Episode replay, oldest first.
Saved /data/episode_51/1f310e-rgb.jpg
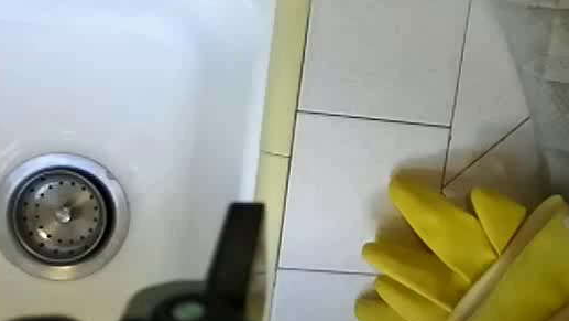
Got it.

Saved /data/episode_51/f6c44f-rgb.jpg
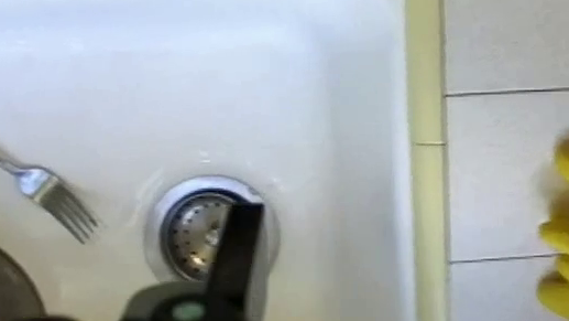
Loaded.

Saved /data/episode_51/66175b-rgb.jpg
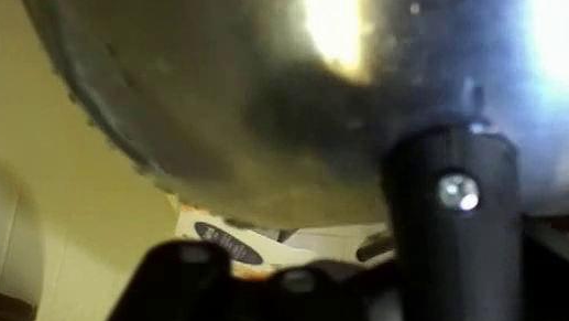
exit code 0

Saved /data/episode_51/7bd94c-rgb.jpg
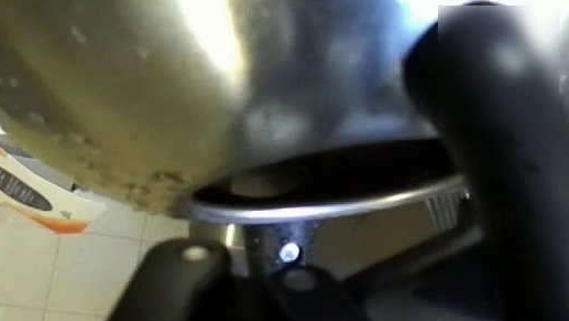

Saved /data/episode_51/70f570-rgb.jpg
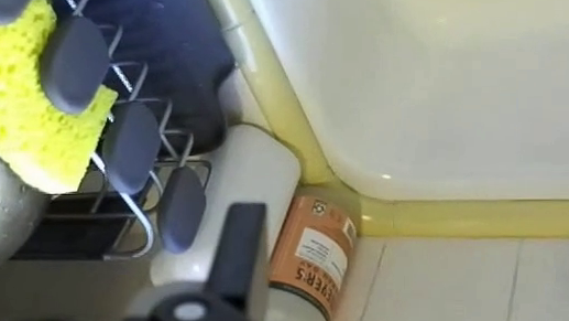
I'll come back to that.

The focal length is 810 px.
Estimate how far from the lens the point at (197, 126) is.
57.6 centimetres
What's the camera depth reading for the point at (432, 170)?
61.9 centimetres
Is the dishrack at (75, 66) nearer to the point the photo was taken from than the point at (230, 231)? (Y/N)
N
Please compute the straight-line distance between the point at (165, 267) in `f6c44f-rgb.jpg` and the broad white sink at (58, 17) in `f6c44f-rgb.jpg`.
21.8 centimetres
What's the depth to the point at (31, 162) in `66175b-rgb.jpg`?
125.2 centimetres
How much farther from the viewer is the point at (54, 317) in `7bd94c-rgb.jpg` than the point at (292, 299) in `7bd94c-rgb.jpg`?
98.7 centimetres
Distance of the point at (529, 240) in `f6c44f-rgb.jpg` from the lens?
46.6 centimetres
